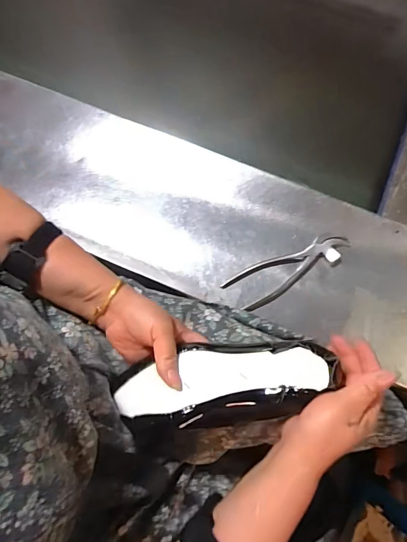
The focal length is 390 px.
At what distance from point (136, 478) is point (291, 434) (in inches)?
6.79

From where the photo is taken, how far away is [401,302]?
0.55 metres

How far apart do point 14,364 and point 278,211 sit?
0.42m

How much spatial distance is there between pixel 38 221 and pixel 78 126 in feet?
0.88

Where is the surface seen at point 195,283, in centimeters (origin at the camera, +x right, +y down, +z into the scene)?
(-1.2, 1.8, 55.2)

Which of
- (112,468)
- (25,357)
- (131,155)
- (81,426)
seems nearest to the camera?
(25,357)

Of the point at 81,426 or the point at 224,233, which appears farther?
the point at 224,233

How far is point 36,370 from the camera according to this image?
294 millimetres

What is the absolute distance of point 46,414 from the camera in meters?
0.30

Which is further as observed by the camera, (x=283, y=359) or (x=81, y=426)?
(x=283, y=359)

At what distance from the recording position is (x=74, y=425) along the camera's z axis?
0.32 metres

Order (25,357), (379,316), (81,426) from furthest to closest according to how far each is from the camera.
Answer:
1. (379,316)
2. (81,426)
3. (25,357)

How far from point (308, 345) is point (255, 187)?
0.895 ft

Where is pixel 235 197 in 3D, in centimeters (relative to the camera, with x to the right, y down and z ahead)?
(4.9, -11.2, 58.6)

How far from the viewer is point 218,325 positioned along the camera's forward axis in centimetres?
50.2

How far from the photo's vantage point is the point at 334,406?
1.182 ft

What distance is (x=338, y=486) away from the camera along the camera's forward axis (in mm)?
1085

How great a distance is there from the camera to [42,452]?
27.3 cm

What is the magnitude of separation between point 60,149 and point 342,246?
46.1 cm

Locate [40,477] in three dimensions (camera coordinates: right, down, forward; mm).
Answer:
(-108, 138, 261)

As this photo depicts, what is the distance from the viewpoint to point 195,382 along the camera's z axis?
0.41 meters

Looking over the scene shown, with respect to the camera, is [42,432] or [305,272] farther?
[305,272]

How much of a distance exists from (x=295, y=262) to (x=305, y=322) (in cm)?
8.7
